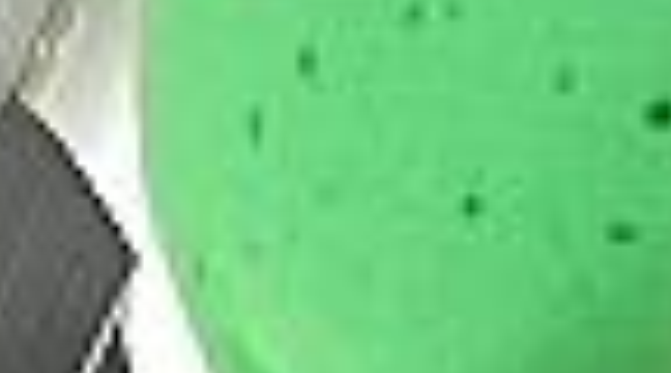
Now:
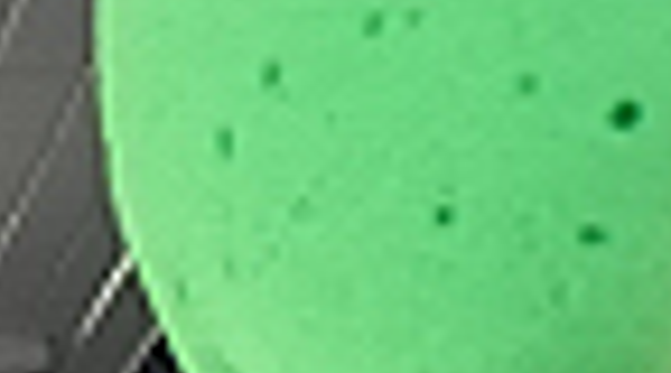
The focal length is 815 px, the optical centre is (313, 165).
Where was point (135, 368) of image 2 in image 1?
out of view
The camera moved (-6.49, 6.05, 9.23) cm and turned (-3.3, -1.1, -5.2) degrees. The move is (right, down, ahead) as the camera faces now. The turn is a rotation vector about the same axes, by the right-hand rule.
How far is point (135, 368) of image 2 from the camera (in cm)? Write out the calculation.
Match in image 1: out of view, so can't triangulate
Estimated depth ≈ 105.5 cm
